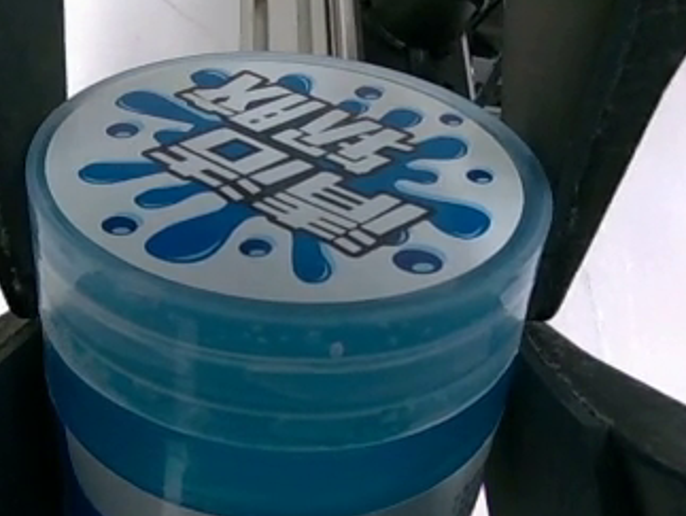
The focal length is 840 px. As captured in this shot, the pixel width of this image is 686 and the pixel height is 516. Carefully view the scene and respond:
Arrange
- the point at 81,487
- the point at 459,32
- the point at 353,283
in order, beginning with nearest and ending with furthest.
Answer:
the point at 353,283 → the point at 81,487 → the point at 459,32

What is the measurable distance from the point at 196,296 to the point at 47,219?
21 millimetres

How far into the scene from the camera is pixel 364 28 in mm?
517

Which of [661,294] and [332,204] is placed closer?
[332,204]

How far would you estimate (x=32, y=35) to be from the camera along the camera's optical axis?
0.10 metres

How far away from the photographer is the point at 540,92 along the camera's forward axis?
11.1 centimetres

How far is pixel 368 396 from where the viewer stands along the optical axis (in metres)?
0.09

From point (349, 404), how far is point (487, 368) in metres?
0.02

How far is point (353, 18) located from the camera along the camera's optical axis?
0.52 metres

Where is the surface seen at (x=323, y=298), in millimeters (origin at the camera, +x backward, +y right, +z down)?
(-82, -2, 4)

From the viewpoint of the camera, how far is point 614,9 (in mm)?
88

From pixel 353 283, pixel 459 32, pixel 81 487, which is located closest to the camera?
pixel 353 283

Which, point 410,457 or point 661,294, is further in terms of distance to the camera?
point 661,294

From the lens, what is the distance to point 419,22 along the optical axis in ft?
1.63

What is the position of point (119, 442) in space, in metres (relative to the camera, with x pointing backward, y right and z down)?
(-0.095, -0.025, 0.021)

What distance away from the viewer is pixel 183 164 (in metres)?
0.10

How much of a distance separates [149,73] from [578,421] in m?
0.07

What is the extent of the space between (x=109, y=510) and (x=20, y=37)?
5.9 centimetres

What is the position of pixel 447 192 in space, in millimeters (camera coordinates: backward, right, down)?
(-100, 12, -8)

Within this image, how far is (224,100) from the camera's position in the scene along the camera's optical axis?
114 mm

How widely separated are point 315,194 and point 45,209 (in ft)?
0.10

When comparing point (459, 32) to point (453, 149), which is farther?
point (459, 32)

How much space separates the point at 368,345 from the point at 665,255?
490 mm
